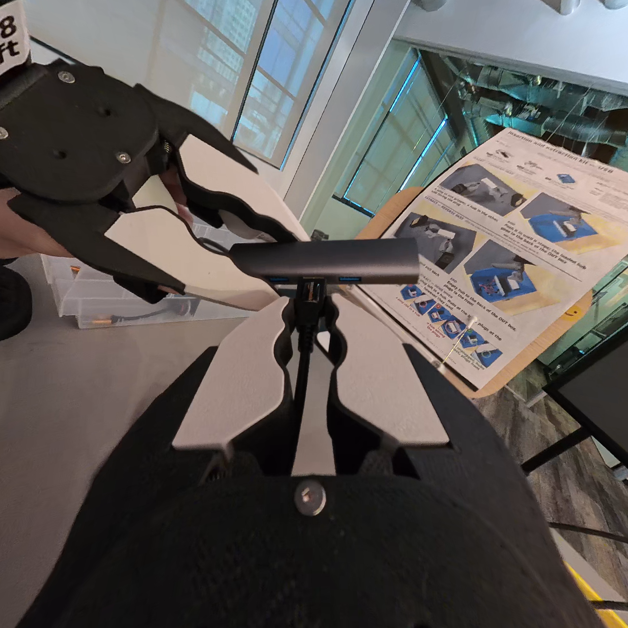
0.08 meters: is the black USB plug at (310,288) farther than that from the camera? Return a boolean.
True
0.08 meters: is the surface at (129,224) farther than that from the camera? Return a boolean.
True
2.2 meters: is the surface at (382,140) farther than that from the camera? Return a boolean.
True
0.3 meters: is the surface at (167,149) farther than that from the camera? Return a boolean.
False
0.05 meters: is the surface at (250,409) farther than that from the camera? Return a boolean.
True
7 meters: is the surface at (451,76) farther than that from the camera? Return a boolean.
False
